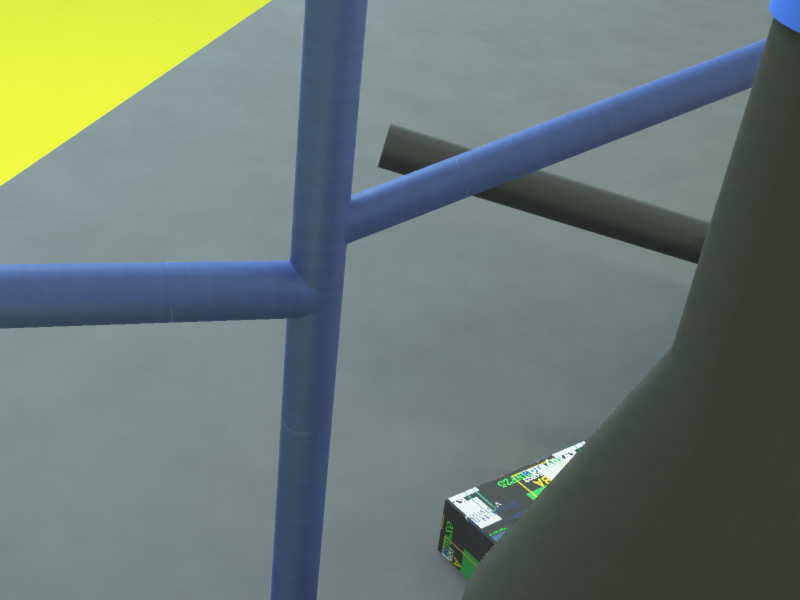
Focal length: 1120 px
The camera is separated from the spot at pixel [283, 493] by 25 centimetres.
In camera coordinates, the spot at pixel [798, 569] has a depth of 13 centimetres.
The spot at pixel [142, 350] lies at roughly 57 centimetres from the camera.
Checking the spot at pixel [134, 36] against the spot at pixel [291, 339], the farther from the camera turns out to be the spot at pixel [134, 36].
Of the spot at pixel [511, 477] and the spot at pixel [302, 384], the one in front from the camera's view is the spot at pixel [302, 384].
